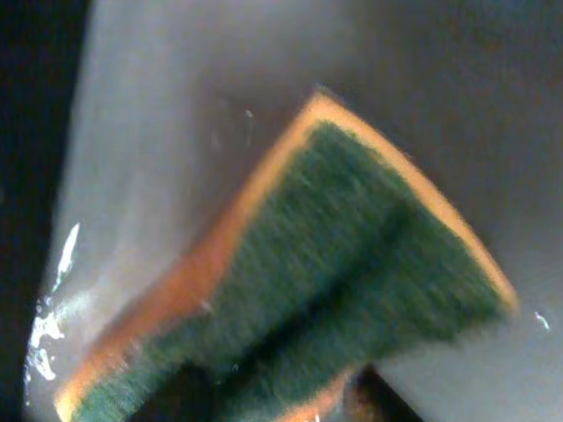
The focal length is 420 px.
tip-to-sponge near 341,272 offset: right by 0.016 meters, up by 0.019 meters, forward by 0.017 meters
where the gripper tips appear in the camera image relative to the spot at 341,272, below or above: below
